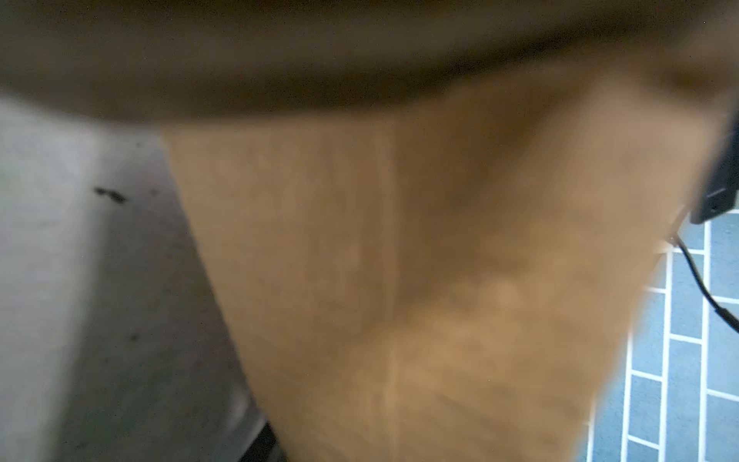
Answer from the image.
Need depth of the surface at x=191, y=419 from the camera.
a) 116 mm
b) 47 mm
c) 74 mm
c)
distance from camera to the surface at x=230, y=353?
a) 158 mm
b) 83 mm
b)
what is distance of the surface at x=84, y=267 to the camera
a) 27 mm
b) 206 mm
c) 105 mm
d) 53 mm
d)
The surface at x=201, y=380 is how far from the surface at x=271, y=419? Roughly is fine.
23 mm.
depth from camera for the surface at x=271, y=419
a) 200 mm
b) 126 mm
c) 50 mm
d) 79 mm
d)
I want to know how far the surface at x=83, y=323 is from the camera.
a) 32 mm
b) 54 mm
b)
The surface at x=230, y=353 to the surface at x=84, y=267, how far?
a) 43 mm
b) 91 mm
a)
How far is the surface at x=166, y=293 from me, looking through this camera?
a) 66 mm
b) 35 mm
a)
